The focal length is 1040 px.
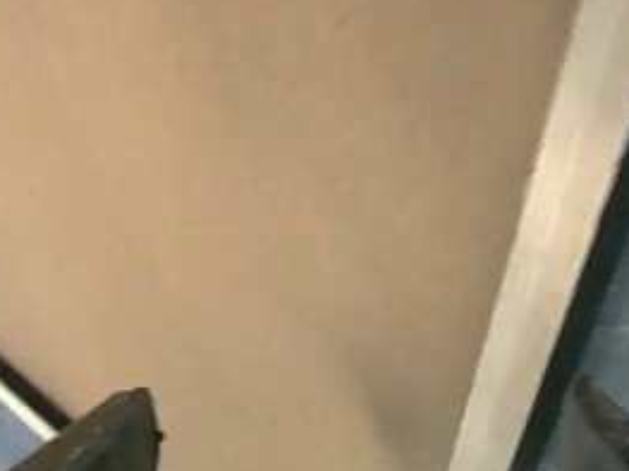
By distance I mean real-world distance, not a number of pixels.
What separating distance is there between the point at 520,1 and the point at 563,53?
0.039 ft

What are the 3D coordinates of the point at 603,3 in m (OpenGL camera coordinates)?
(0.046, 0.036, -0.163)

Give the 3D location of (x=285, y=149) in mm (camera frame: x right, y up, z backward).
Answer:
(-6, 20, -246)

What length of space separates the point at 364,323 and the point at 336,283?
12 mm

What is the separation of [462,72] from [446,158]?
2.0 centimetres

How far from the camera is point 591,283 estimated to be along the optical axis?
0.202 metres

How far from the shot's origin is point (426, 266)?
0.759 feet

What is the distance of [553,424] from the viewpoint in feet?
0.805

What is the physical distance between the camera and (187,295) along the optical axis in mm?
314

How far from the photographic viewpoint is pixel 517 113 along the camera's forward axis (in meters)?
0.193

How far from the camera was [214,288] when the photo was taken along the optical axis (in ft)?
0.988

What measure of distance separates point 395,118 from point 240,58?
0.147 feet

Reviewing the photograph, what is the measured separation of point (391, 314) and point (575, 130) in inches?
3.32

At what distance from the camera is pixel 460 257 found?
8.75 inches

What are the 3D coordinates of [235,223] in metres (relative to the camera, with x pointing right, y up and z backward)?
(-0.020, 0.003, -0.276)

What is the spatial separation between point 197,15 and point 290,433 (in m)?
0.134

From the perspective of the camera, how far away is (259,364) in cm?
30.5

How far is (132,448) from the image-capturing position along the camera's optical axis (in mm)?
131
